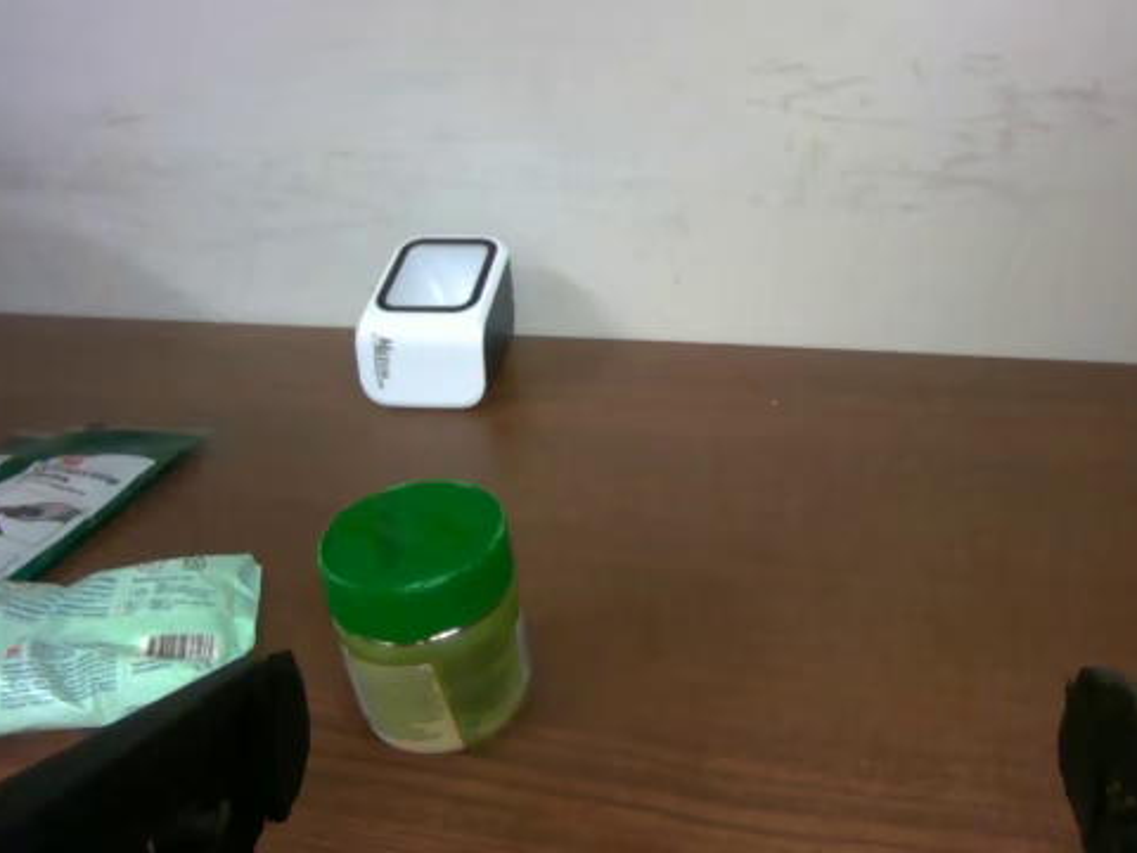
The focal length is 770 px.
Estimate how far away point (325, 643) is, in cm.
34.4
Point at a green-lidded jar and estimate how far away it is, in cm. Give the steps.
Location: (415, 548)
Edge pixels: (402, 487), (454, 750)
Span in the image = sqrt((454 - 402)^2 + (750 - 487)^2) = 268 px
True span ≈ 10.0 cm
Depth = focal length * true span / span in the image = 770 * 10.0 / 268 = 28.7 cm
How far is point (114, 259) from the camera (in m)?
0.69
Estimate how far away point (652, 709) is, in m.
0.31
